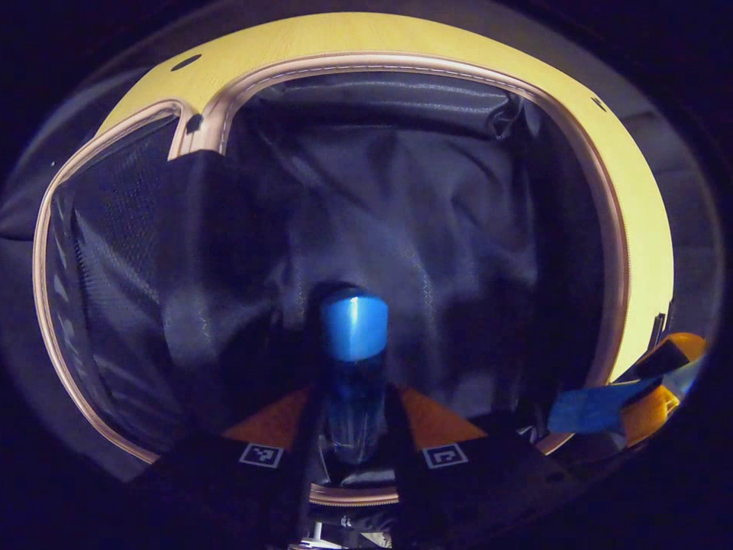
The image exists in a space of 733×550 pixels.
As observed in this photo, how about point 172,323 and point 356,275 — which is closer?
point 172,323

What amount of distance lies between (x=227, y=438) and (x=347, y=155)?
19.2 cm

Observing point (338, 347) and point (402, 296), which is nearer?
point (338, 347)

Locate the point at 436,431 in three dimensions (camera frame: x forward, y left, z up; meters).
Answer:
(0.078, -0.030, -0.073)

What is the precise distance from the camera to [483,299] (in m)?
0.158

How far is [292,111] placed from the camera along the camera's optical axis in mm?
120

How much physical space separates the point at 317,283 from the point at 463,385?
0.137 m

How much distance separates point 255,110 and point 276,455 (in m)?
0.201

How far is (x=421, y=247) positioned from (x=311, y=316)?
0.087 metres

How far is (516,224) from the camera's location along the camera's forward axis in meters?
0.162

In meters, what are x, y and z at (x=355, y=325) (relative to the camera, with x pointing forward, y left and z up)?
(0.111, 0.005, -0.026)

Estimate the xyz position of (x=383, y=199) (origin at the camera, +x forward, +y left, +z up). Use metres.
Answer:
(0.156, -0.012, 0.057)

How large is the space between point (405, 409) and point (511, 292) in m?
0.120

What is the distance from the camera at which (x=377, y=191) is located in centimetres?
15.4

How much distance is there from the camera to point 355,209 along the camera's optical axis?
0.155 m

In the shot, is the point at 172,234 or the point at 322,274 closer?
the point at 172,234

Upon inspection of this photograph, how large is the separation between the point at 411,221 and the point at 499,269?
0.076 m

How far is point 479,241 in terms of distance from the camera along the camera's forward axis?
16.2cm

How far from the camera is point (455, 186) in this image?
16.0 centimetres

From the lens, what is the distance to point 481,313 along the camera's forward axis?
15.8 cm

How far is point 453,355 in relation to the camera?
15.8 centimetres
